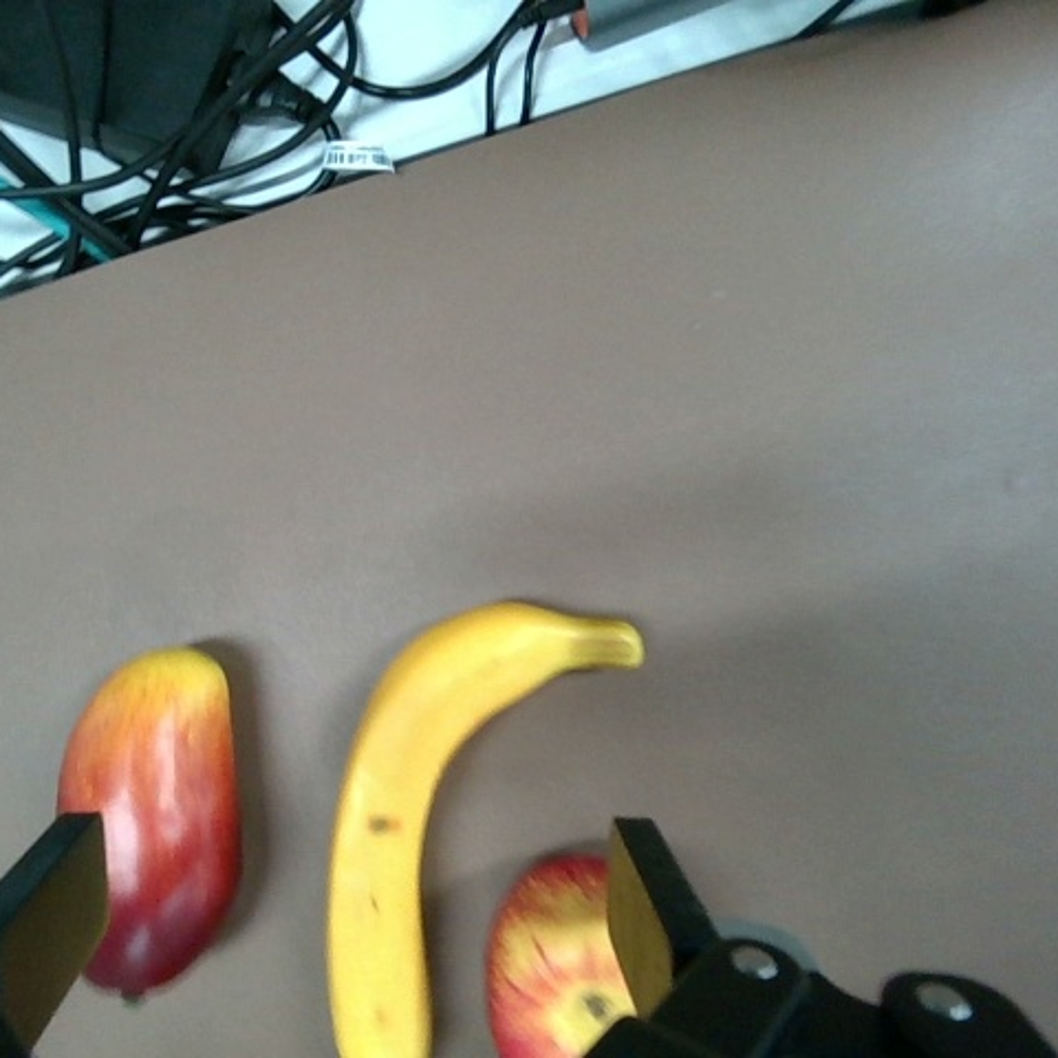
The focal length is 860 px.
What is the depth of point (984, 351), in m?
0.317
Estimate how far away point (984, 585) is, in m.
0.311
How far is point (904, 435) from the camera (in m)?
0.318
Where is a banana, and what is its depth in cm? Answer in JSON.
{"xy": [488, 655], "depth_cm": 30.1}
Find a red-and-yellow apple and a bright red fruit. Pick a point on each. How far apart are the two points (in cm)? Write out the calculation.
Red-and-yellow apple: pixel (558, 990), depth ≈ 25.6 cm
Bright red fruit: pixel (146, 761), depth ≈ 29.0 cm
Gap across the image ≈ 14.7 cm
Depth gap = 29.0 - 25.6 = 3.4 cm
Straight-line distance = √(gap across the image² + depth gap²) = √(14.7² + 3.4²) = 15.1 cm
